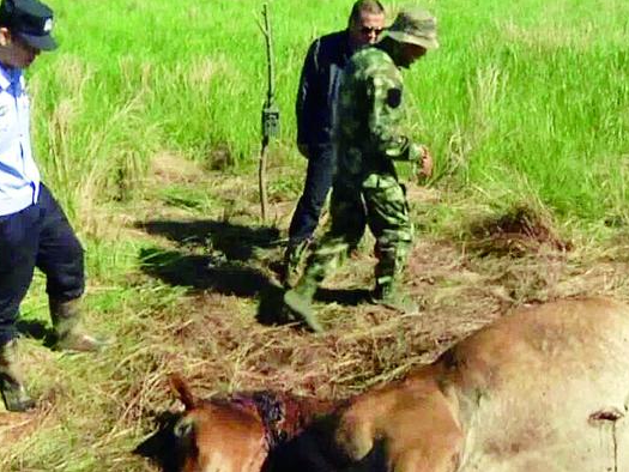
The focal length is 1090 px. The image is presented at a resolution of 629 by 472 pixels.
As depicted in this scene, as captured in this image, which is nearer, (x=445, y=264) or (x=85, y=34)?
(x=445, y=264)

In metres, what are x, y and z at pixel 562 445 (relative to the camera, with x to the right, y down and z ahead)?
(0.76, 0.64, 3.31)

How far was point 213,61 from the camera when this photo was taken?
1000 centimetres

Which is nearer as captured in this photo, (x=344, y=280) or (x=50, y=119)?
(x=344, y=280)

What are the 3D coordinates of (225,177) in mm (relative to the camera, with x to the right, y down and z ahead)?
(-639, -419, 7856)

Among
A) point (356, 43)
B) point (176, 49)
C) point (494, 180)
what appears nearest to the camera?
point (356, 43)

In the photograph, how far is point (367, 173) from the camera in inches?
199

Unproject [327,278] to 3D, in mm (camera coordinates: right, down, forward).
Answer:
(65, 210, 5366)

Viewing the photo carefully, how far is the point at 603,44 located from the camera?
11136 mm

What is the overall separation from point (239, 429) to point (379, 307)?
176cm

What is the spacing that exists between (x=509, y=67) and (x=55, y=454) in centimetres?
674

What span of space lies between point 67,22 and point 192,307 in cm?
1137

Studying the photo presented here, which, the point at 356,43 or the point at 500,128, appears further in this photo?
the point at 500,128

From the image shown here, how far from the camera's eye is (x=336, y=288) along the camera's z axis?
5674 mm

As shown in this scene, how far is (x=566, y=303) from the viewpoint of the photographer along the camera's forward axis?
357cm

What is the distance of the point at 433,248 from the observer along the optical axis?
6081mm

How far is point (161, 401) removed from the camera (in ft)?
14.2

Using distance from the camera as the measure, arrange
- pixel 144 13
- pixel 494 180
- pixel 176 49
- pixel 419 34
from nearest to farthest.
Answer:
pixel 419 34, pixel 494 180, pixel 176 49, pixel 144 13

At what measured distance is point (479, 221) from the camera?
246 inches

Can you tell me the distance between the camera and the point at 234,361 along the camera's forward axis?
4698 millimetres

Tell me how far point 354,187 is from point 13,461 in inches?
78.9

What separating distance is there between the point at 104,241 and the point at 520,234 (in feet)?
7.66

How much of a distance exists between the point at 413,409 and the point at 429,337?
1503 millimetres
